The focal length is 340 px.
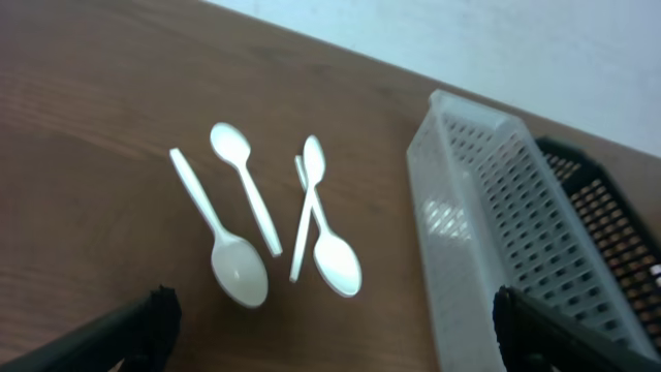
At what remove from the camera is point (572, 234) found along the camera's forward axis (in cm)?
30.6

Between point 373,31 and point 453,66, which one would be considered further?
point 453,66

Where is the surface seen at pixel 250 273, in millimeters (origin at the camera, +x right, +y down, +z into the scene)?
(-65, 68, 264)

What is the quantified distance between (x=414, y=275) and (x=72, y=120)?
0.352m

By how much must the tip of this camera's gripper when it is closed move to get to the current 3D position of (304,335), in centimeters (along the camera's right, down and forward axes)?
(-2.1, 7.9, 15.9)

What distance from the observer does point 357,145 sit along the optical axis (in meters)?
0.422

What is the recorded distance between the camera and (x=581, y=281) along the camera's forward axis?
288 mm

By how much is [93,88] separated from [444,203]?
1.208 ft

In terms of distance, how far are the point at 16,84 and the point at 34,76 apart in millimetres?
18

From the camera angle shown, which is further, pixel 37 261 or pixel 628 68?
pixel 628 68

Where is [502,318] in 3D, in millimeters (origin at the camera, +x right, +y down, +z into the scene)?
(46, 36, 90)

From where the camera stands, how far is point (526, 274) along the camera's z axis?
13.49 inches

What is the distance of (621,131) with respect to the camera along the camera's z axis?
0.717 metres

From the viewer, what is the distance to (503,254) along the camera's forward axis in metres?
0.374

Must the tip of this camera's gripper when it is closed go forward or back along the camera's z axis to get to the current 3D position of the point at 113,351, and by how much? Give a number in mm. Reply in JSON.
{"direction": "back", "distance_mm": 25}

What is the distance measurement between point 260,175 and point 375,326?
7.00 inches

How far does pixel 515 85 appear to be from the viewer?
2.093ft

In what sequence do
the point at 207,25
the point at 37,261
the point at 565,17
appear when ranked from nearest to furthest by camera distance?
the point at 37,261
the point at 207,25
the point at 565,17

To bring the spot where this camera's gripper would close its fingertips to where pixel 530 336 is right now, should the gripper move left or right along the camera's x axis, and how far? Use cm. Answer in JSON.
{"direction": "right", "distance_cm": 4.7}

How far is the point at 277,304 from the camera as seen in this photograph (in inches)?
10.31

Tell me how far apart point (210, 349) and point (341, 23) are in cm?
51.4

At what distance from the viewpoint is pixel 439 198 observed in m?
0.324

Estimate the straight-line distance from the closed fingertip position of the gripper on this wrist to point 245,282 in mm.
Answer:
182

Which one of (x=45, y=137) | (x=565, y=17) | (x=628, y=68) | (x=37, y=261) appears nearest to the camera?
(x=37, y=261)

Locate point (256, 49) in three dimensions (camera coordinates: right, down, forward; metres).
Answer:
(-0.111, -0.201, 0.488)

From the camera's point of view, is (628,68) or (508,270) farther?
(628,68)

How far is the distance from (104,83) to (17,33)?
0.108 m
